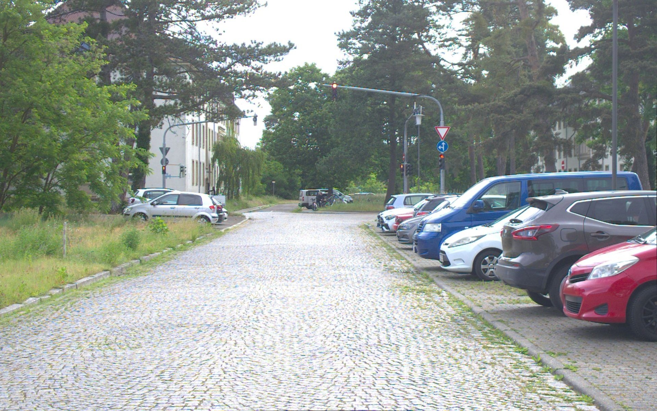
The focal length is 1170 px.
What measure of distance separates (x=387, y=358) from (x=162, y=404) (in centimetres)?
309

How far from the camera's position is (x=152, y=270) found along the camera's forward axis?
945 inches

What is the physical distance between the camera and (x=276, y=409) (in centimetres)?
829

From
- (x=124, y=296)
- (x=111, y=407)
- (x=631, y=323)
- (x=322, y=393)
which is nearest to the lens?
(x=111, y=407)

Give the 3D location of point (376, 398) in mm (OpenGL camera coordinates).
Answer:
(379, -1471, -8821)

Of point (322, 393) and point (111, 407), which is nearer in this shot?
point (111, 407)

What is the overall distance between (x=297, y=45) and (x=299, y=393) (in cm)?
5856

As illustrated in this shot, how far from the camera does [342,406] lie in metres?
8.41

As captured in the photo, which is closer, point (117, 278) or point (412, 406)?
point (412, 406)

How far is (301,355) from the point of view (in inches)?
434

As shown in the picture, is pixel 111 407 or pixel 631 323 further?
pixel 631 323

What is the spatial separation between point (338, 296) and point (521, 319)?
3146 millimetres

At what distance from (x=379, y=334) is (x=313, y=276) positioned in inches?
335

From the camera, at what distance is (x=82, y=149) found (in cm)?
4410

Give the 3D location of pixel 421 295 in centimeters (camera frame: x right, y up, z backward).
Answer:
(151, -148, -1856)

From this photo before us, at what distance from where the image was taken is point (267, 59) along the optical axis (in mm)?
69851

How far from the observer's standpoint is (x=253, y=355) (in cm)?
1104

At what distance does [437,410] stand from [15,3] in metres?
39.1

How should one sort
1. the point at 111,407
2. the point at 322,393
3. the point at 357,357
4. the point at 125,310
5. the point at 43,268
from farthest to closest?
the point at 43,268 > the point at 125,310 > the point at 357,357 > the point at 322,393 > the point at 111,407

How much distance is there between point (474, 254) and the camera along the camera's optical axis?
21233 mm

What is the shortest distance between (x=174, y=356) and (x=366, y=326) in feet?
9.91

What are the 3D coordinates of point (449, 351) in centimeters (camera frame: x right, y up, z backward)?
(121, -146, -1152)

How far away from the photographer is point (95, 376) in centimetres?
973
